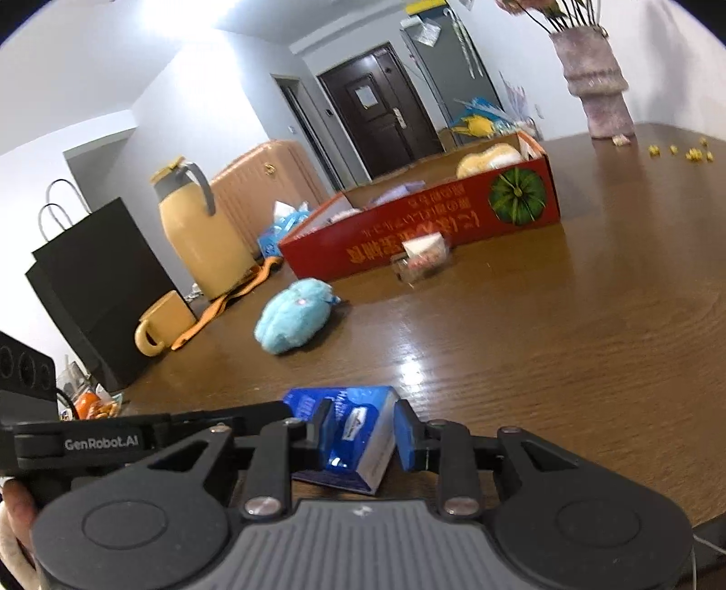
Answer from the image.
Measured from the camera, the surface at (496, 402) is sixteen centimetres away.
Of the surface at (131, 257) and the surface at (616, 355), the more distant from the viewpoint is the surface at (131, 257).
The distance from the camera to the surface at (345, 446) is thirteen centimetres.
The surface at (269, 320) has a depth from the camera of thirty-three centimetres.
Seen from the camera, the surface at (366, 414) lies at a depth of fourteen centimetres.
From the viewpoint of this photo, the surface at (188, 208) is fifty-nine centimetres away.
